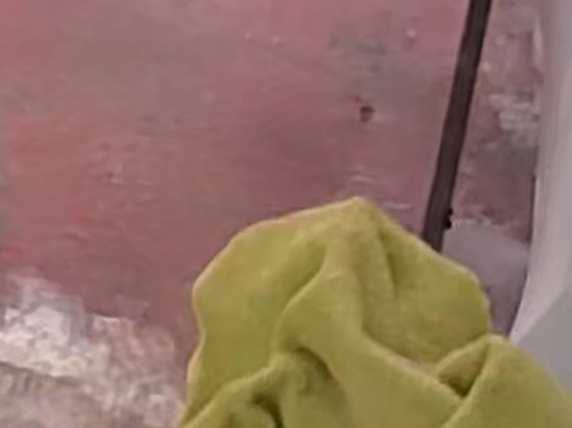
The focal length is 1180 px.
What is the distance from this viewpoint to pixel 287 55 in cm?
182.0

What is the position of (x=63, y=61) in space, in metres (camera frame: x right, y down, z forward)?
(-0.343, -0.234, 1.813)

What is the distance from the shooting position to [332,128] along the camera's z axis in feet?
5.723

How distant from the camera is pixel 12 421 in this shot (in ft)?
5.050

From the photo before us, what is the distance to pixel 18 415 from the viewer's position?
1.541m

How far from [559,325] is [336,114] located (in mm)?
1171

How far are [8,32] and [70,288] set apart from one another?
468mm

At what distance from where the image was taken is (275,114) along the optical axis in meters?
1.765

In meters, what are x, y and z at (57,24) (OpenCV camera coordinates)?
(-0.358, -0.297, 1.842)

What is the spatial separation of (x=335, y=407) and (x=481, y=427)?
0.236 feet

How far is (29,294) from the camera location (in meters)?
1.618

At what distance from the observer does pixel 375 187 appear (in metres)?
1.670

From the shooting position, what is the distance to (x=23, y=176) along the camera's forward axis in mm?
1716

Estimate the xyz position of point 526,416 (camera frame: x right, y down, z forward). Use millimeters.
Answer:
(74, 62, 365)

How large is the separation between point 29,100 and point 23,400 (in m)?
0.479

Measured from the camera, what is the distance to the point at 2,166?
1.729 m
